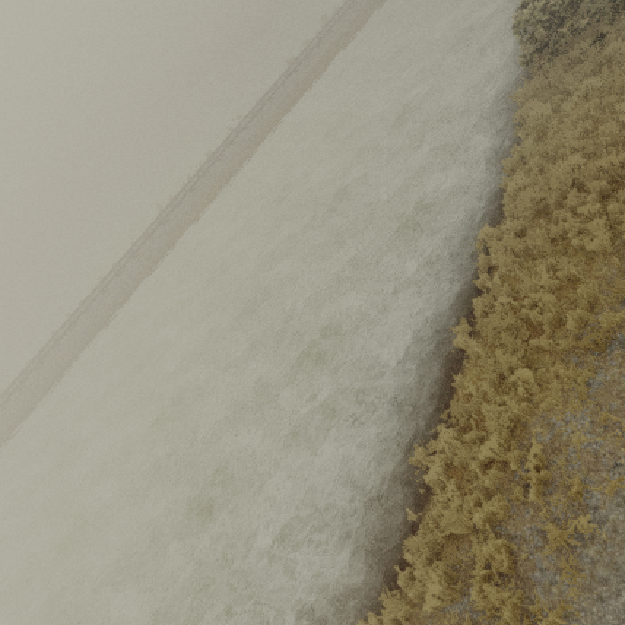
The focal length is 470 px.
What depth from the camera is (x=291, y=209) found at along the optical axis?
21.7 meters

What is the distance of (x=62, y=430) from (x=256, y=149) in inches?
759

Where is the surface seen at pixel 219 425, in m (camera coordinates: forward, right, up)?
(15.91, -2.95, -3.57)

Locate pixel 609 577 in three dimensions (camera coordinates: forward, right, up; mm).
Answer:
(6639, 4141, -3634)

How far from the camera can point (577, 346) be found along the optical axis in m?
8.66

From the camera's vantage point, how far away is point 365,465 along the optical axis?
35.8ft

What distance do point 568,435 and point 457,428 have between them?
205 centimetres

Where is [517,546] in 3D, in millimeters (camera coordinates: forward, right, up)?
(7635, 3277, -3665)

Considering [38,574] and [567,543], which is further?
[38,574]

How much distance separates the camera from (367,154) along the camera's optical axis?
1970cm

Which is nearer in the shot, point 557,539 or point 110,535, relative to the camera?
point 557,539

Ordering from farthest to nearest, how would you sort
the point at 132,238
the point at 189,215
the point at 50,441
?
the point at 132,238 > the point at 189,215 > the point at 50,441

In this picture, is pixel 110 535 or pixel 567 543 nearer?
pixel 567 543

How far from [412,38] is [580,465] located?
23.8 meters

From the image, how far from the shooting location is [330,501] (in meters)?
11.1

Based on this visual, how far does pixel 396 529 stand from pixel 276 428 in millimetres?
5242

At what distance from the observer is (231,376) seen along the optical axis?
1711 centimetres

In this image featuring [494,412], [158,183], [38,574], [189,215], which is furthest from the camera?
[158,183]

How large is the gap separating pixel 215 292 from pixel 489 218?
13640 mm

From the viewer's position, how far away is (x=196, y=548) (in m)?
13.5
